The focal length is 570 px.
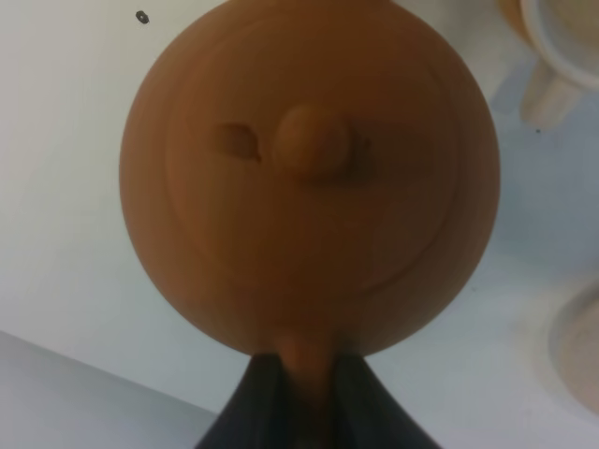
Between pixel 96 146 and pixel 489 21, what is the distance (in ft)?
0.54

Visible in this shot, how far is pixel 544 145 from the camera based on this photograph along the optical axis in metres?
0.20

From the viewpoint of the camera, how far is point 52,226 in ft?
0.95

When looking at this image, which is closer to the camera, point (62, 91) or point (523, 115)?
point (523, 115)

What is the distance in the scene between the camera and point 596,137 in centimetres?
18.7

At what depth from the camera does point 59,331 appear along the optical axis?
351mm

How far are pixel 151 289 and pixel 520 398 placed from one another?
20.3 centimetres

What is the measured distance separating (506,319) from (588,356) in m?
0.04

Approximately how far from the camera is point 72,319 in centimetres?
34.0

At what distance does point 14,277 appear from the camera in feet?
1.08

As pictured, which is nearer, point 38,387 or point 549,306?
point 549,306

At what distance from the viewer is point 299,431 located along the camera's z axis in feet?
0.32

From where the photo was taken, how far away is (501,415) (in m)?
0.32

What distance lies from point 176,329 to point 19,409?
0.11 m

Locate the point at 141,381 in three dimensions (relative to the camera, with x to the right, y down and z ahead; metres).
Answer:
(-0.100, 0.102, 0.367)

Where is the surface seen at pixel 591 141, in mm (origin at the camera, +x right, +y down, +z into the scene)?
(96, -26, 189)

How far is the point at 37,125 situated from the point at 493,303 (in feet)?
0.70

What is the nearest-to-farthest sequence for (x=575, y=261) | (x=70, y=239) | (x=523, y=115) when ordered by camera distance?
(x=523, y=115), (x=575, y=261), (x=70, y=239)

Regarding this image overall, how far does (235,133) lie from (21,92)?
0.18 meters

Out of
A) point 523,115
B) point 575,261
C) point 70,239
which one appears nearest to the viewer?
point 523,115

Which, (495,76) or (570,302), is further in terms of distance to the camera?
(570,302)

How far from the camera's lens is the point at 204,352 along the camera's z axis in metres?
0.33

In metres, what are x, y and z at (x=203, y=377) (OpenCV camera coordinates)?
(-0.057, 0.093, 0.342)
